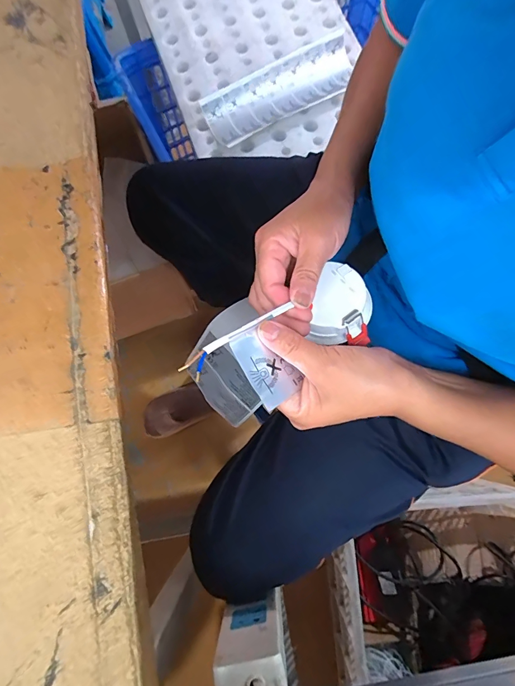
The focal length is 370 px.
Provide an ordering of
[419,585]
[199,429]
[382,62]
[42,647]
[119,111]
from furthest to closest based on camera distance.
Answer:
[199,429], [119,111], [419,585], [382,62], [42,647]

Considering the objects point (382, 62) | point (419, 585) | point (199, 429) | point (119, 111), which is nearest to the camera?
point (382, 62)

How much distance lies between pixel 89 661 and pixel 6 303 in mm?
236

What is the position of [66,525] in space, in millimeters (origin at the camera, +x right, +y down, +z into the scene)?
(-122, 116, 236)

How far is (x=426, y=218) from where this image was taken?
9.49 inches

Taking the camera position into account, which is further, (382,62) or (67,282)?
(382,62)

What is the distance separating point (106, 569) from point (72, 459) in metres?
0.071

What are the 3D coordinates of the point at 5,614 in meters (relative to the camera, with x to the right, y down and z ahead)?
(-0.153, 0.165, 0.225)

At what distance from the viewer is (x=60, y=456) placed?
244 mm

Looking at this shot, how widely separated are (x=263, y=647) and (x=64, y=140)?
443 mm

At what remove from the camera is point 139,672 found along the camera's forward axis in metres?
0.218

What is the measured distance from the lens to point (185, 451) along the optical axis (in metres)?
0.984

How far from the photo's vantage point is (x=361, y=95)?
1.057 ft

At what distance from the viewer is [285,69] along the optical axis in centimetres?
67.0

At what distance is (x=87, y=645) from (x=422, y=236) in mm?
329

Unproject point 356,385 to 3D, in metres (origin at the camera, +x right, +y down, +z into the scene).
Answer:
(0.065, 0.027, 0.241)

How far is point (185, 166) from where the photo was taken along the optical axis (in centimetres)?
50.7

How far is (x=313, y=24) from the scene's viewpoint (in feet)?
2.397

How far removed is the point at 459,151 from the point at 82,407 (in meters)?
0.282

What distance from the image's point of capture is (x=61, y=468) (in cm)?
24.2

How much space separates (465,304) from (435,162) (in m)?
0.090

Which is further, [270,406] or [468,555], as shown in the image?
[468,555]

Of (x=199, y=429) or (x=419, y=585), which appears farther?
(x=199, y=429)
